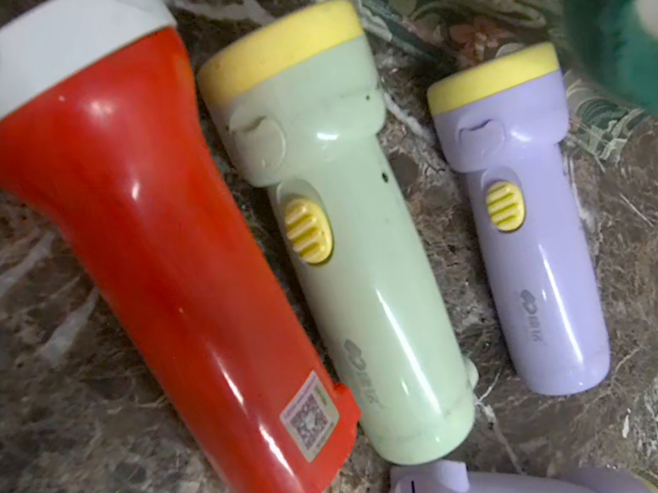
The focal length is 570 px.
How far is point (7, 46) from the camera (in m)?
0.095
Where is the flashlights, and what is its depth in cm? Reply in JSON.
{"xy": [346, 239], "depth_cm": 14.8}
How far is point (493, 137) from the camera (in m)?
0.197
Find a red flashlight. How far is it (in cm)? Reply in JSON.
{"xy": [153, 256], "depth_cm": 11.8}
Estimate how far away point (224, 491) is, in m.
0.156
